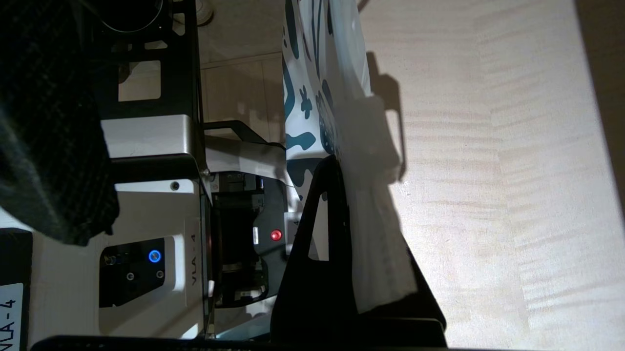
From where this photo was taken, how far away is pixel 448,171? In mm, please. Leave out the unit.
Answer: 244
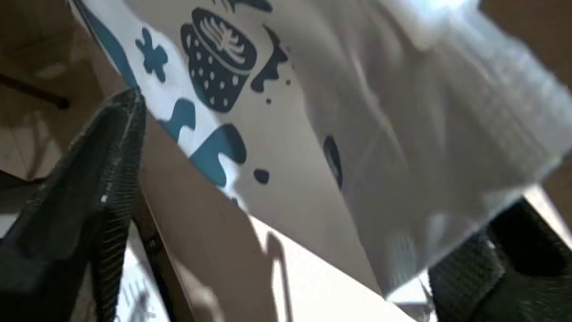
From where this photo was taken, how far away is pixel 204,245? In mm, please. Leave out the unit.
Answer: 291
